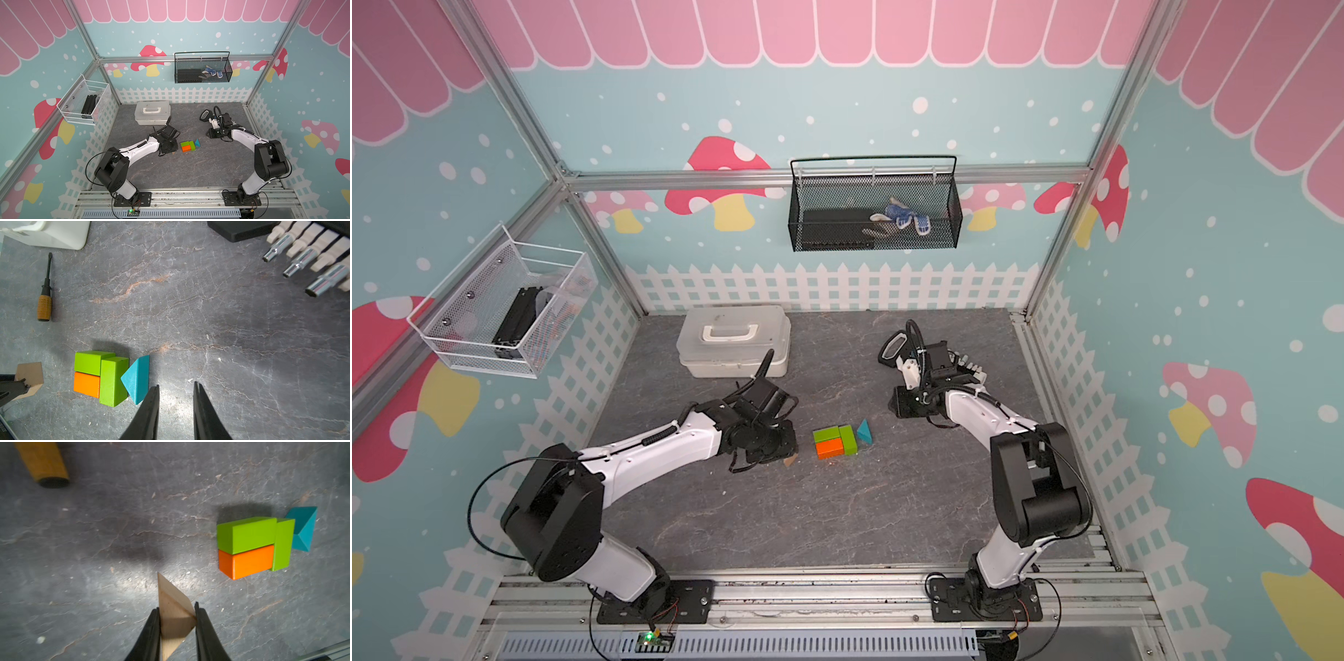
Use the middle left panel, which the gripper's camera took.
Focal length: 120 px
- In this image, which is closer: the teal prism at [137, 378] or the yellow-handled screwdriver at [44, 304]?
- the teal prism
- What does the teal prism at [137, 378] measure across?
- approx. 4.0cm
